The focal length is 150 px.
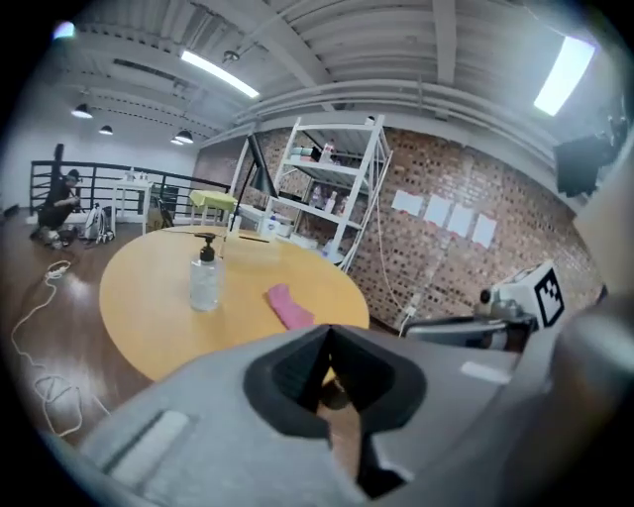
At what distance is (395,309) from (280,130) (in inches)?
132.04

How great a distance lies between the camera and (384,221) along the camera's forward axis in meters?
1.478

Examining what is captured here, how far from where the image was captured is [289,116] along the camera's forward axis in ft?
7.026

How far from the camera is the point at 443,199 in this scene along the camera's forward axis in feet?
3.843

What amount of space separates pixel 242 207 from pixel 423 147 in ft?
7.836

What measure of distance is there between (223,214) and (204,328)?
358.4 cm

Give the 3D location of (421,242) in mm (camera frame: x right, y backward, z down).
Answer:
(968, -1306, -92)

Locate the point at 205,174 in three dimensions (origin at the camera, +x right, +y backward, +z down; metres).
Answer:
(-3.623, -3.602, -2.378)

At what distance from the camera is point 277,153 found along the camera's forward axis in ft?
7.435

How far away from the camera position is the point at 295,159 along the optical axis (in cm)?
134.9

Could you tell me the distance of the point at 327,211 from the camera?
1.261m

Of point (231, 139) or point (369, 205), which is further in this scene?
point (231, 139)

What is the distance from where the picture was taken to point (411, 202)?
1330mm

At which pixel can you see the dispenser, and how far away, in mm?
(204, 281), 238 mm

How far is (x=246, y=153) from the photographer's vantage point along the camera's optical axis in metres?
2.709

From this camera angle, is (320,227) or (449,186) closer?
(449,186)

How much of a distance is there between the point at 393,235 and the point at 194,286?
5.158ft

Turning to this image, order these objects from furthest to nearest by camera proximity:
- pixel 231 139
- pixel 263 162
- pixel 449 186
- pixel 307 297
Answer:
pixel 231 139 → pixel 449 186 → pixel 263 162 → pixel 307 297
